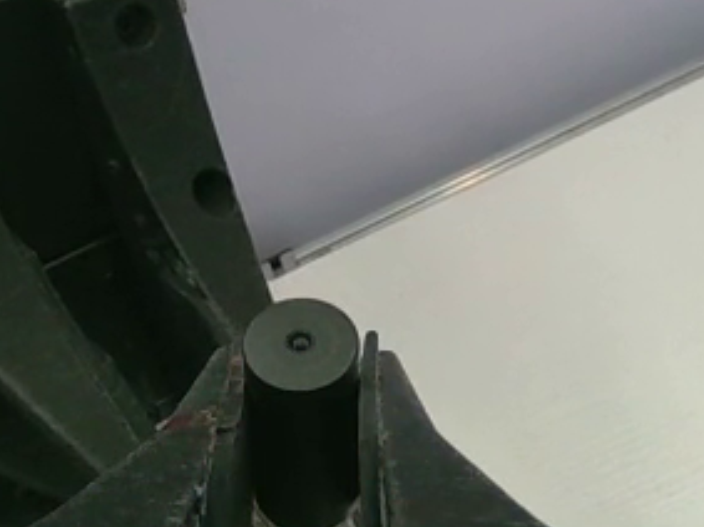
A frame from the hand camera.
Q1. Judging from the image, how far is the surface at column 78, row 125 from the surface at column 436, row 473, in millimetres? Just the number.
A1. 112

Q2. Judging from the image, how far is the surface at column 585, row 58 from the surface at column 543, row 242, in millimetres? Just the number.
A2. 173

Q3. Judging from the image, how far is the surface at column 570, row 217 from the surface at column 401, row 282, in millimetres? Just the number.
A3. 115

